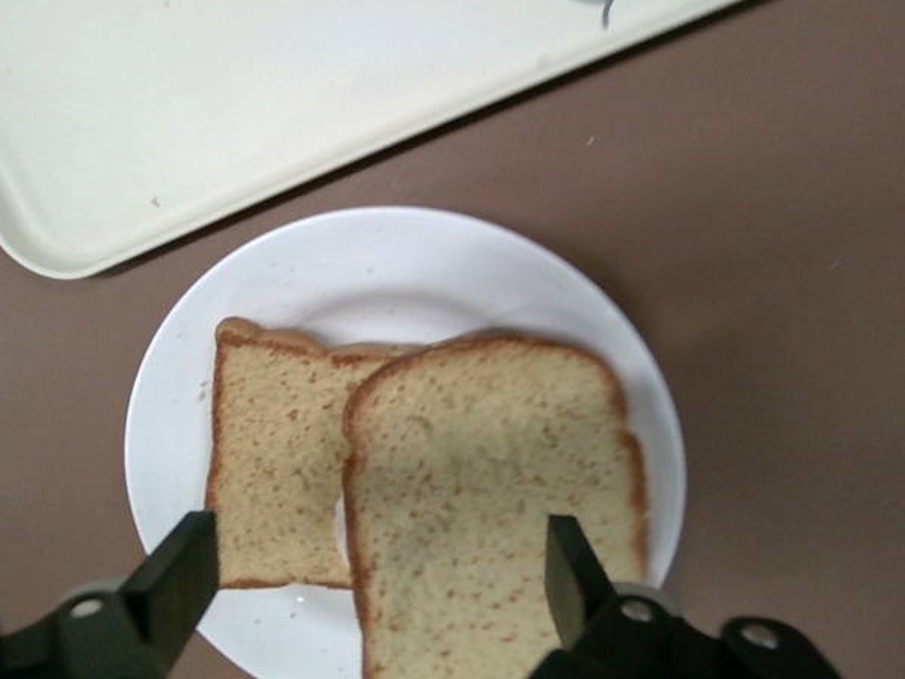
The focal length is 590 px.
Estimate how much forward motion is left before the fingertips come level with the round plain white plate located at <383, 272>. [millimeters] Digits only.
70

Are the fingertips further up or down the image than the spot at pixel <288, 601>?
up

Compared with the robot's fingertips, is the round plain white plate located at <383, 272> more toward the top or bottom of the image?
top

